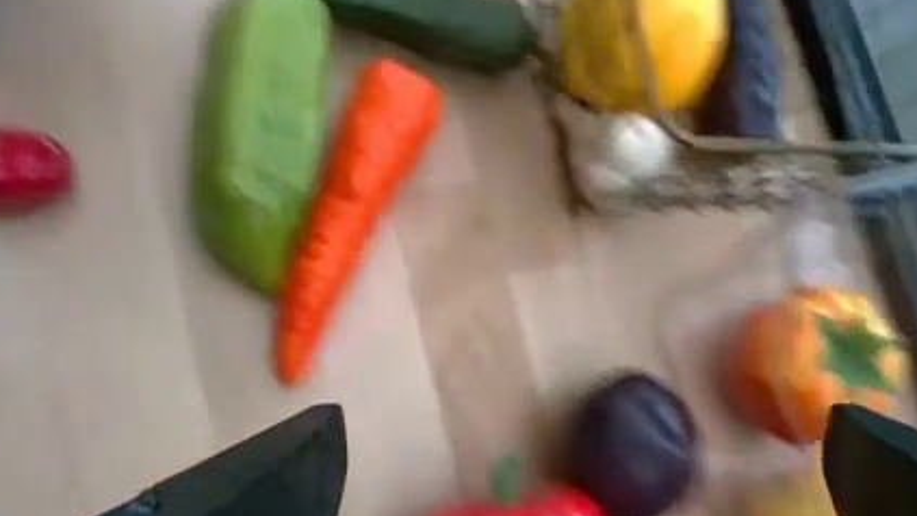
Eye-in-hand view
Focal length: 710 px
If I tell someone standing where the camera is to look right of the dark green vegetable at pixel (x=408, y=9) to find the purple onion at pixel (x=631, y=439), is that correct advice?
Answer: yes
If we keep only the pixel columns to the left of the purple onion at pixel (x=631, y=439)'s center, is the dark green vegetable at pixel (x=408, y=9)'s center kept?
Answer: yes
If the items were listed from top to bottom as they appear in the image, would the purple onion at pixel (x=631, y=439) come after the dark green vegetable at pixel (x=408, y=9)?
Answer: yes
